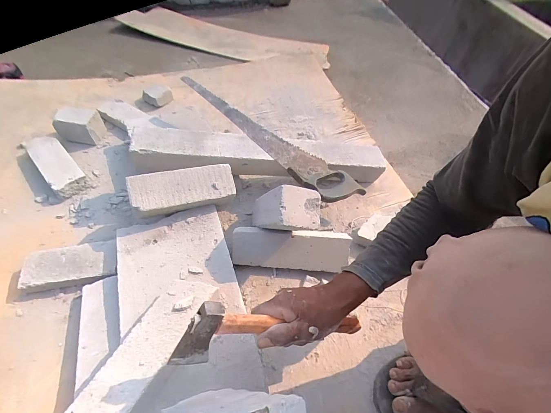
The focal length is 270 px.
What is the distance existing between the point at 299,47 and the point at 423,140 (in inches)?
29.57

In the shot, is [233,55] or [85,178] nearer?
[85,178]

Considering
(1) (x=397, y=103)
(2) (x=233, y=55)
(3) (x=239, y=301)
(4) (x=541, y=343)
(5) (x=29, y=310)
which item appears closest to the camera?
(4) (x=541, y=343)

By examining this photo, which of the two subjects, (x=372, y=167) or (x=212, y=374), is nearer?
(x=212, y=374)

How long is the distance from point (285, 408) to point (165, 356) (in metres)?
0.217

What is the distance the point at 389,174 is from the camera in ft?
2.532

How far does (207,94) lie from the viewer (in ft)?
2.266

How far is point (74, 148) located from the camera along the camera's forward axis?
81.3 cm

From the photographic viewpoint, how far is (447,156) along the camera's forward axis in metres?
0.890

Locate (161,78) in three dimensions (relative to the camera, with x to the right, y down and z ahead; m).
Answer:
(-0.461, -0.516, 1.086)

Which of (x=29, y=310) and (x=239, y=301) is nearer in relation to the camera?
(x=239, y=301)

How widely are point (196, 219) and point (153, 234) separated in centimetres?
8.8

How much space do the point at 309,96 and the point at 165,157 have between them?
60.4 centimetres

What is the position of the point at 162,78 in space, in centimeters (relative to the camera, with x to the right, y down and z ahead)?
(-45.6, -51.5, 108.5)

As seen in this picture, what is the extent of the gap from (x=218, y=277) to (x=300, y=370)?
0.218 metres

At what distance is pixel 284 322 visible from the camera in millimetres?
328

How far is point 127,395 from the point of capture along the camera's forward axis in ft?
1.134

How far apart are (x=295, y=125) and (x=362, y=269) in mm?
641

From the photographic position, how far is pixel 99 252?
0.548 metres

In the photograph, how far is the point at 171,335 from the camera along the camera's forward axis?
15.31 inches

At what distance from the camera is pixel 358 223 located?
659 millimetres

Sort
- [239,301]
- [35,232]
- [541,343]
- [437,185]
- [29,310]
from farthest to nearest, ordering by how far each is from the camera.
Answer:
[35,232]
[29,310]
[239,301]
[437,185]
[541,343]

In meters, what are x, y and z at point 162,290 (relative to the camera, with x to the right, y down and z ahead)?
(-0.199, 0.148, 0.473)
